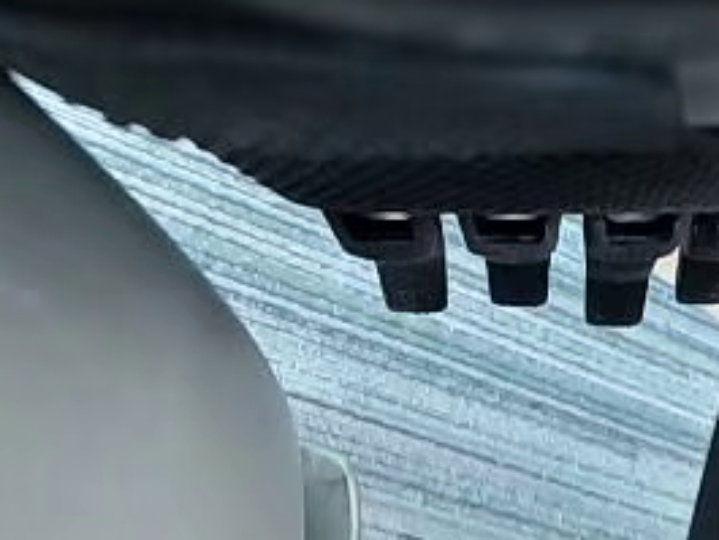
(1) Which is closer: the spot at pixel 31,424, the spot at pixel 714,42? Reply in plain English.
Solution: The spot at pixel 714,42.
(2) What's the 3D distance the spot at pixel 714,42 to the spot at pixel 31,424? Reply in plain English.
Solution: Estimated: 61 millimetres.
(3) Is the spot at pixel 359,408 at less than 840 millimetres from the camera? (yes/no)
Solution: yes
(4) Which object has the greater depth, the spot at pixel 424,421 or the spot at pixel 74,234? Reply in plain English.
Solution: Probably the spot at pixel 424,421.
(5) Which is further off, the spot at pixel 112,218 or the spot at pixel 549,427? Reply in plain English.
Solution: It's the spot at pixel 549,427.
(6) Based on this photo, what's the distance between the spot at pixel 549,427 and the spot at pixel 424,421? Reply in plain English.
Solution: Roughly 91 millimetres in a straight line.
